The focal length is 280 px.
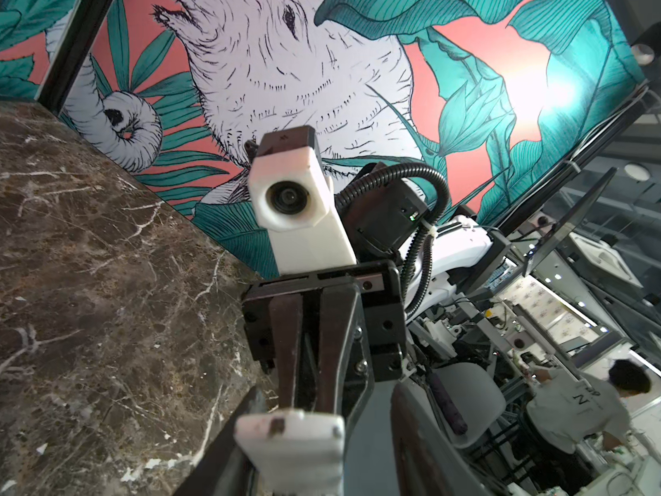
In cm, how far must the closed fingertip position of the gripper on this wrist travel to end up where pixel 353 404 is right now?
5.7

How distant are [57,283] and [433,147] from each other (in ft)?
2.44

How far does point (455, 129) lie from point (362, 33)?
29.6 cm

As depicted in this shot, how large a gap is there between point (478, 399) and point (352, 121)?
1.18 m

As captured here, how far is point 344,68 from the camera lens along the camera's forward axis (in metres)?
0.61

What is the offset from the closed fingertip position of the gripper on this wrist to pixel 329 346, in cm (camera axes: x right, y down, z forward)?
(0.2, -0.6, 3.4)

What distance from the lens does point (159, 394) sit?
360 millimetres

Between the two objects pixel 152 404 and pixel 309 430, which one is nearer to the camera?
pixel 309 430

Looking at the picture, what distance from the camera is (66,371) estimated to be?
307 mm

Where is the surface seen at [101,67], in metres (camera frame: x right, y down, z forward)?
(-0.516, -0.381, 0.605)

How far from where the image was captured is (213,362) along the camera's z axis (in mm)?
448

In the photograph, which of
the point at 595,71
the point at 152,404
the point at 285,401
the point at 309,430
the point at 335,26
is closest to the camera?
the point at 309,430

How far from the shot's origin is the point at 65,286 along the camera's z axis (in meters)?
0.36

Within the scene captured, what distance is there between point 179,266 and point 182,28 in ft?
1.58

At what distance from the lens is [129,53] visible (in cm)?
59.7

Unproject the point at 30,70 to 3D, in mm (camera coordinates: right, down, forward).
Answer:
(-613, -340, 545)

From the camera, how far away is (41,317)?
0.32 meters

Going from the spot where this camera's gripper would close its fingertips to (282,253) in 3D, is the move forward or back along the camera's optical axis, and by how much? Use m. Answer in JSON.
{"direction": "forward", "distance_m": 0.076}

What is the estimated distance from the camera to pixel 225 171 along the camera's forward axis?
2.271ft

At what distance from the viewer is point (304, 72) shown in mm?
616

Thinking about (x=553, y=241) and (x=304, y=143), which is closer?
(x=304, y=143)

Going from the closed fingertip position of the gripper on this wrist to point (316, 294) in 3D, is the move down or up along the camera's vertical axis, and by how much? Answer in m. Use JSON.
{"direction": "up", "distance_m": 0.023}

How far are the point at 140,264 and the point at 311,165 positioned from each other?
0.48 meters

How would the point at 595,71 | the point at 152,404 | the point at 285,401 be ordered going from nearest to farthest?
1. the point at 285,401
2. the point at 152,404
3. the point at 595,71

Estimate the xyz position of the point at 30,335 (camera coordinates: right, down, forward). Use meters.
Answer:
(-0.332, 0.091, 0.305)

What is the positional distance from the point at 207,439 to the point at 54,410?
166 millimetres
